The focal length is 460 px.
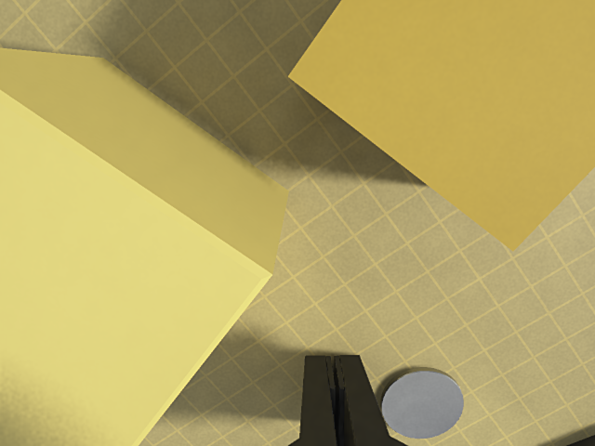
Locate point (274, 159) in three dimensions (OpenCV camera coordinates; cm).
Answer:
(-0.5, -1.5, 11.0)

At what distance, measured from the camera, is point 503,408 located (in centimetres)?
13.0

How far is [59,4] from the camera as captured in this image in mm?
101

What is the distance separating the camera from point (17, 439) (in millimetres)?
73

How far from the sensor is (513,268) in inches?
4.61

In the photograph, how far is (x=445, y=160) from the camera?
0.067 metres

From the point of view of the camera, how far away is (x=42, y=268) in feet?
0.210

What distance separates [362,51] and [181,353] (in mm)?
50

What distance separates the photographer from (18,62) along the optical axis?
69 mm

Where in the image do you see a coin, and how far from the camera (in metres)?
(421, 402), 0.128 metres

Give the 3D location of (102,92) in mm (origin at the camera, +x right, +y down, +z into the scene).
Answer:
(-35, -24, 83)

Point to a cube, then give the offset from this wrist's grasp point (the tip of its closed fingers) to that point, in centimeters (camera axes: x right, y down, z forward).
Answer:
(114, 250), offset (-3.5, -4.3, -6.6)

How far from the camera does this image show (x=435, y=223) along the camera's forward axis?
11.4cm
